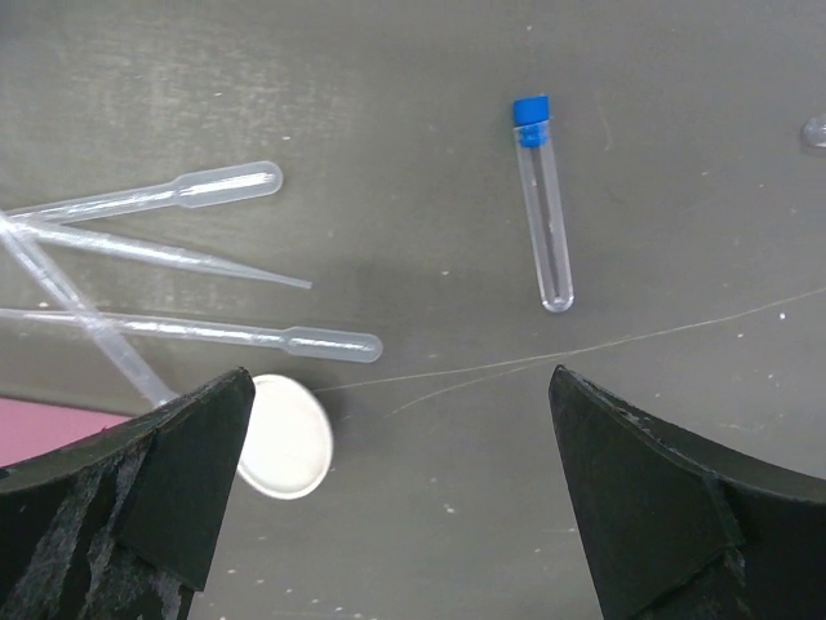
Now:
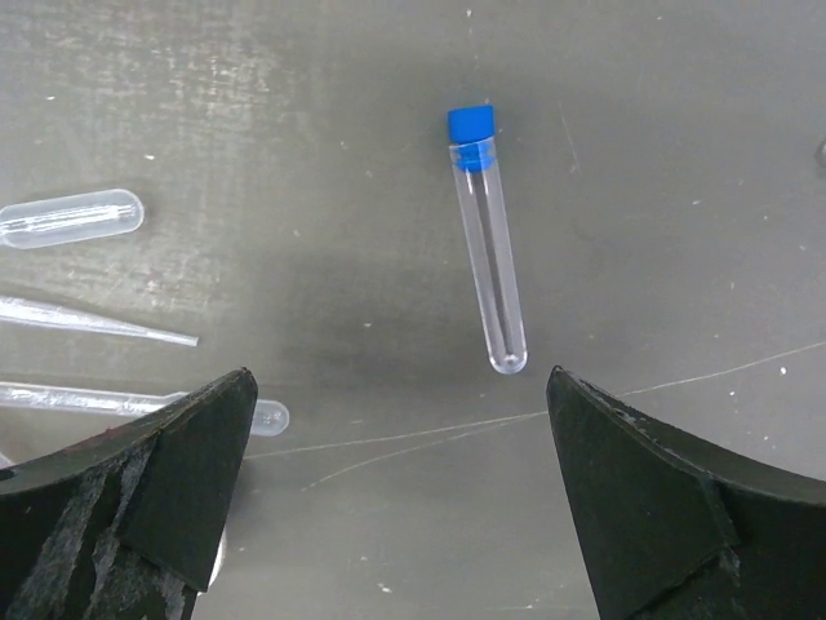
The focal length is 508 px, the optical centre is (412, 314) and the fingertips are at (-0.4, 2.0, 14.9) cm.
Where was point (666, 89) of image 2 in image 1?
[680, 85]
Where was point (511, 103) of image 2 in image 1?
[561, 95]
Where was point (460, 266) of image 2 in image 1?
[519, 224]
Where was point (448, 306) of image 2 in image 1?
[509, 257]
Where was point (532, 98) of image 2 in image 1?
[576, 91]
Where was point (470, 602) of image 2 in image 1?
[520, 525]
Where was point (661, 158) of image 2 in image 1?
[676, 138]
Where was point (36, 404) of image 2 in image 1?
[182, 336]
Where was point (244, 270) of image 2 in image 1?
[352, 228]
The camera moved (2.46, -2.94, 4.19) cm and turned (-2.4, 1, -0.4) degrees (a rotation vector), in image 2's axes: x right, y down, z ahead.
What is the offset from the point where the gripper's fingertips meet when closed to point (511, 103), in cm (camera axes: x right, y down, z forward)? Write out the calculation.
Match in image 1: (561, 95)
Lens distortion: small
With the camera's turn undone = (561, 95) rotated by (2.4, -1, 0.4) degrees = (556, 72)
Parallax in x = 556 − 511 = 45 px
Pixels from centre = 556 − 412 = 144 px
Depth = (focal length × move right − pixels from centre × move ahead) ÷ parallax = (508 × 2.46 − 144 × 4.19) ÷ 45 = (1249.68 − 603.36) ÷ 45 = 646.32 ÷ 45 = 14.4 cm
Right of the camera = (x − centre x) × depth ÷ focal length = (511 − 412) × 14.4 ÷ 508 = 2.8 cm
Down from the camera = (y − centre y) × depth ÷ focal length = (103 − 314) × 14.4 ÷ 508 = -6.0 cm
Offset = (right, down, depth) − fingertips = (2.8, -6.0, 14.4) − (-0.4, 2.0, 14.9) = (3.2, -8.0, -0.5) cm
Between the fingers? no
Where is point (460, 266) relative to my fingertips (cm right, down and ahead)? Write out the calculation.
Match in image 1: (519, 224)
Lens distortion: small
With the camera's turn undone = (519, 224) rotated by (2.4, -1, 0.4) degrees = (511, 203)
Parallax in y = 203 − 266 = -63 px
Pixels from centre = 203 − 314 = -111 px
Depth = (focal length × move down − pixels from centre × move ahead) ÷ parallax = (508 × (-2.94) − (-111) × 4.19) ÷ (-63) = (-1493.52 − (-465.09)) ÷ (-63) = -1028.43 ÷ (-63) = 16.3 cm
Right of the camera = (x − centre x) × depth ÷ focal length = (460 − 412) × 16.3 ÷ 508 = 1.5 cm
Down from the camera = (y − centre y) × depth ÷ focal length = (266 − 314) × 16.3 ÷ 508 = -1.5 cm
Offset = (right, down, depth) − fingertips = (1.5, -1.5, 16.3) − (-0.4, 2.0, 14.9) = (1.9, -3.5, 1.4) cm
Between the fingers? no
